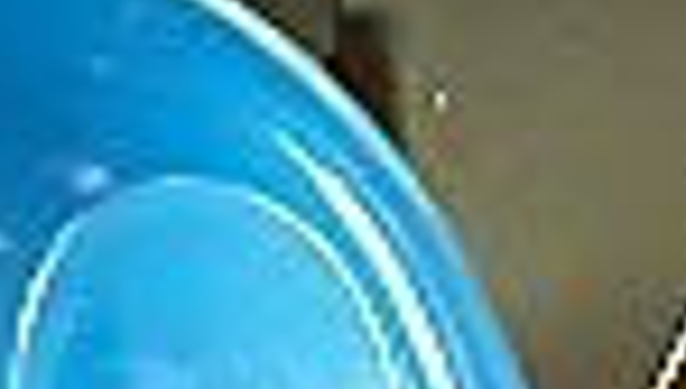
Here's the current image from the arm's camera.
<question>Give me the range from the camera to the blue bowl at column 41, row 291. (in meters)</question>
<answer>Around 0.194 meters</answer>
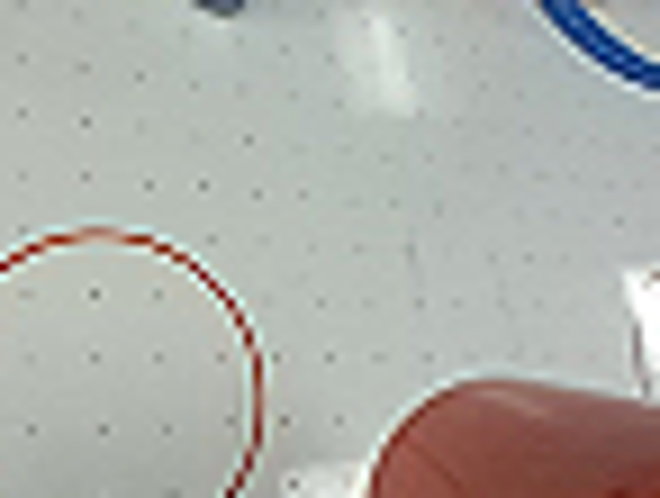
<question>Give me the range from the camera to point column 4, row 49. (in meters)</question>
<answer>Around 0.338 meters</answer>
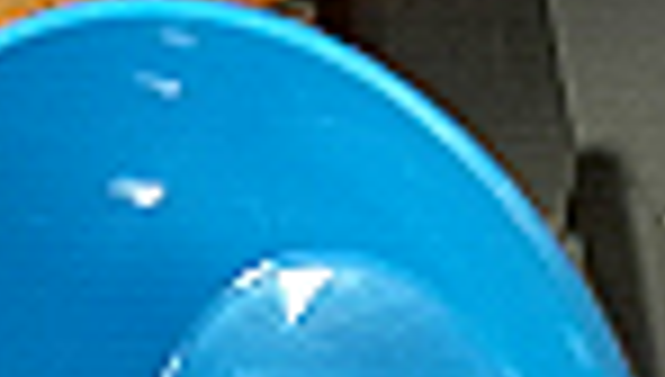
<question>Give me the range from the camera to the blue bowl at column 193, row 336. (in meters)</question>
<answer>Around 0.194 meters</answer>
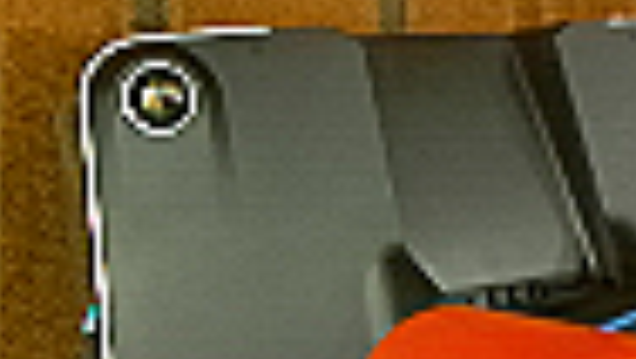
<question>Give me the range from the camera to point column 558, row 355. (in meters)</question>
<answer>Around 0.124 meters</answer>
